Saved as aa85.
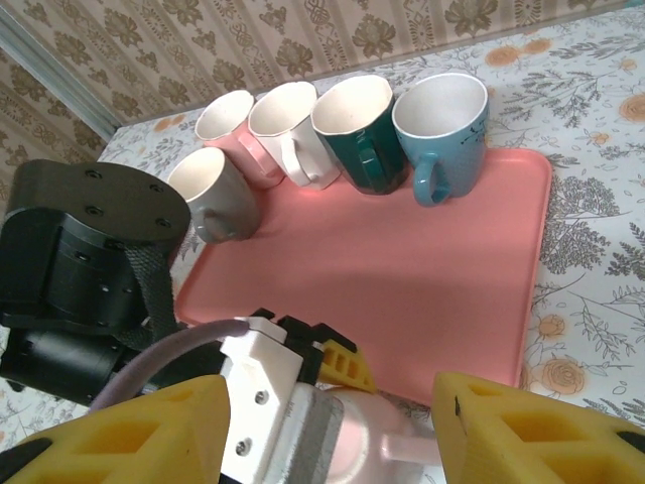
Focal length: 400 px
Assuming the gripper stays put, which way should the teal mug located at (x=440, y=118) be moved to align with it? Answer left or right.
Left
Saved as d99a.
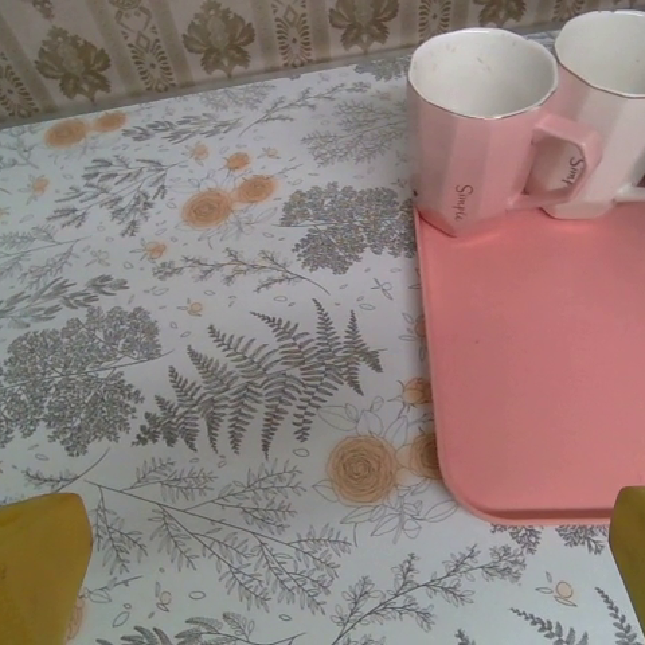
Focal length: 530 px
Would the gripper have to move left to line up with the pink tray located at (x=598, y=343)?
Nope
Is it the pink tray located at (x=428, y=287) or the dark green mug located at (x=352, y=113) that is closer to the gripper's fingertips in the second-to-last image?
The pink tray
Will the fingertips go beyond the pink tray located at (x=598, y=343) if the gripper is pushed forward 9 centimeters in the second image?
Nope
